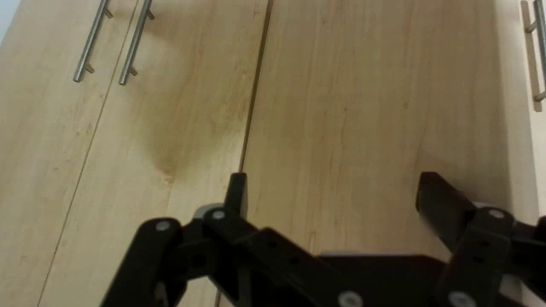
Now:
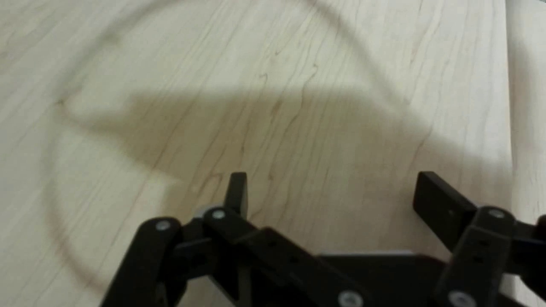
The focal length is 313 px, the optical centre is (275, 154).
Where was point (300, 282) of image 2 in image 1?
on the gripper
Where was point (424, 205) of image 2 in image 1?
on the gripper
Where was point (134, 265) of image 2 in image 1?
on the gripper
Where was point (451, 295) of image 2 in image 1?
on the gripper
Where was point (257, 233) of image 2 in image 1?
on the gripper
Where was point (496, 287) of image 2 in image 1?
on the gripper
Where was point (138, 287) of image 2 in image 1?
on the gripper
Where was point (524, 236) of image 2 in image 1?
on the gripper
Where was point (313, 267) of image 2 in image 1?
on the gripper
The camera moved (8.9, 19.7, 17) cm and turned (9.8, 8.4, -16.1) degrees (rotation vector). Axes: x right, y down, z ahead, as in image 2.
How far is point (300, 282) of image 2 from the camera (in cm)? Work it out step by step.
Same point in image 1: it moves with the camera, so can't triangulate
Estimated depth ≈ 7.6 cm
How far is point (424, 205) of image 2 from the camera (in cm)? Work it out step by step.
Same point in image 1: it moves with the camera, so can't triangulate
Estimated depth ≈ 15.2 cm
